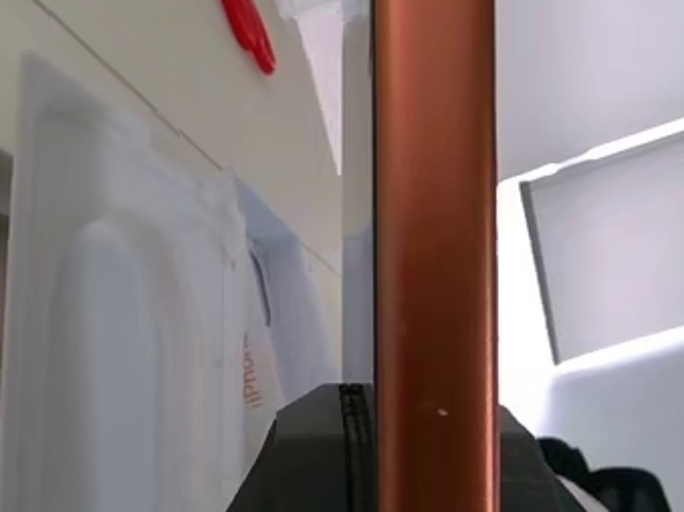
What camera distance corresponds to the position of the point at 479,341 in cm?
6.1

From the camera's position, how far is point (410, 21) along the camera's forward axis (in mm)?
65

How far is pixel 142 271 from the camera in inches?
8.31

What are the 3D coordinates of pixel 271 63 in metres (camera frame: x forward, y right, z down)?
(0.612, -0.053, -0.143)

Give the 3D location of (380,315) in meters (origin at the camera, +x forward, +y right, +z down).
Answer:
(0.062, 0.003, 0.005)

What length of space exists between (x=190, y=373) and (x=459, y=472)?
0.170 metres

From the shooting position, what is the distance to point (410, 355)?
60 mm

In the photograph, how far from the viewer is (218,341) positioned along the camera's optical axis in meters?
0.242

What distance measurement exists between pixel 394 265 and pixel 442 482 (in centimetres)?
1.7

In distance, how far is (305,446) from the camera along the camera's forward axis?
7.5 centimetres

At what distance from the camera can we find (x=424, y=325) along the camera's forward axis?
0.061 m

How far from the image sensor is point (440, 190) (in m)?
0.063

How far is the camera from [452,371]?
6.0 cm

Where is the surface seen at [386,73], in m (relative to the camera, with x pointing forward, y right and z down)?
(0.065, 0.003, -0.014)
